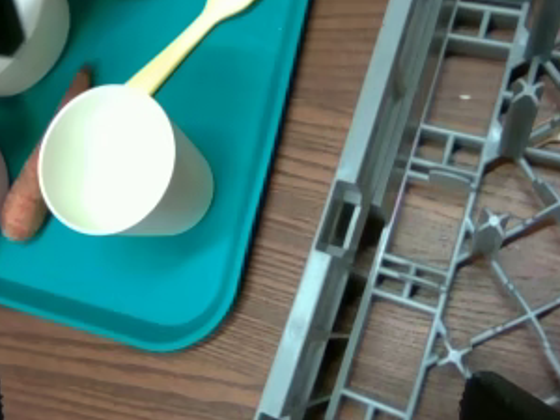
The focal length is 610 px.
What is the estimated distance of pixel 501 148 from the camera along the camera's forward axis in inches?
11.98

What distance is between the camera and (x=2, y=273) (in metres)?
0.396

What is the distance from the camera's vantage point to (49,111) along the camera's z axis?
40.8cm

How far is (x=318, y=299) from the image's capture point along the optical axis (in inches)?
9.36

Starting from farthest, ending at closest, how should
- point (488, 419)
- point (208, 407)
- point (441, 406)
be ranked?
point (208, 407) > point (441, 406) > point (488, 419)

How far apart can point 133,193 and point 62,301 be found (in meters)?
0.128

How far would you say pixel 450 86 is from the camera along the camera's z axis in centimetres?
33.7

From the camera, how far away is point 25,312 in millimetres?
390

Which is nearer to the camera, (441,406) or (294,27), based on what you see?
(441,406)

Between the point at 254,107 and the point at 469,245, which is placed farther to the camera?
the point at 254,107

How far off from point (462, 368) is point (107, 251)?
0.216 m

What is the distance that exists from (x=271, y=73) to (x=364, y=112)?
0.136 meters

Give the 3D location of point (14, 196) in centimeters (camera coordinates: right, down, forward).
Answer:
(-17.0, -0.8, 37.3)

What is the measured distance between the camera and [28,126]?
41.1cm

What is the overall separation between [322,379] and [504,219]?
0.130m

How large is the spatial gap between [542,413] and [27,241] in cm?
37.3

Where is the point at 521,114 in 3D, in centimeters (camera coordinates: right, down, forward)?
(9.9, -4.0, 25.7)

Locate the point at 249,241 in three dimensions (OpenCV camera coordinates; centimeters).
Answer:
(-1.8, 1.7, 34.0)

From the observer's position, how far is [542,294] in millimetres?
308

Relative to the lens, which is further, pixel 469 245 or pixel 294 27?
pixel 294 27

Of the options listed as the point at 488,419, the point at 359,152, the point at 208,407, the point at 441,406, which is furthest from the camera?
the point at 208,407

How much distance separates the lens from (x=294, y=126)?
361mm

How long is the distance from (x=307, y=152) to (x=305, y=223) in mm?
42
